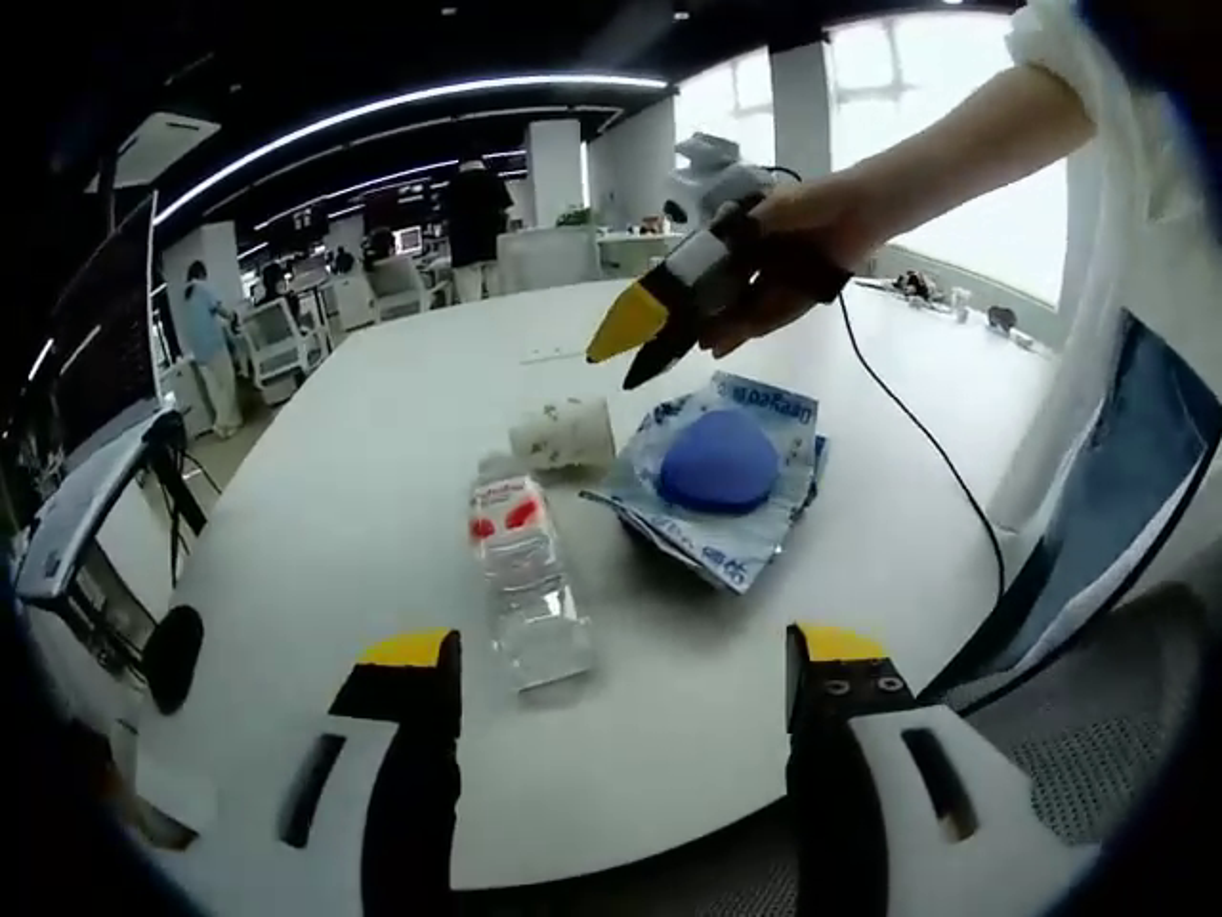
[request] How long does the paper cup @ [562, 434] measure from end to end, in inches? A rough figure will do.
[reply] 3
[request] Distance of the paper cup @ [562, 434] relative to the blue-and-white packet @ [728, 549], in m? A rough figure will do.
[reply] 0.15
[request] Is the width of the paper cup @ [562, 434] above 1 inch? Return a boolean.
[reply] true
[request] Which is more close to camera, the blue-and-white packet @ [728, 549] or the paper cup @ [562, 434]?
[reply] blue-and-white packet
